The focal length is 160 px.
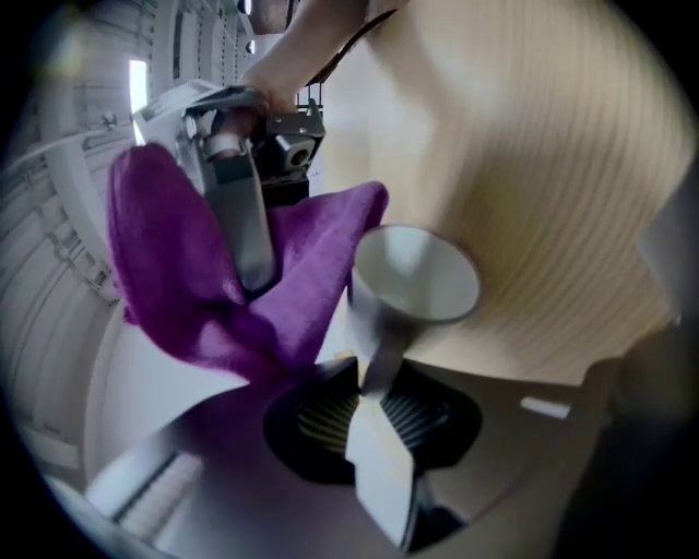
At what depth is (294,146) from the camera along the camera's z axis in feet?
0.353

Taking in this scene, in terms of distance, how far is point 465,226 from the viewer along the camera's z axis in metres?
0.121

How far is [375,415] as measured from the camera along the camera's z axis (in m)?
0.553

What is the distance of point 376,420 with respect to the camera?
539mm

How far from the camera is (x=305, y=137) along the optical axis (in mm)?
109

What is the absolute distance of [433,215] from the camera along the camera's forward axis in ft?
0.498
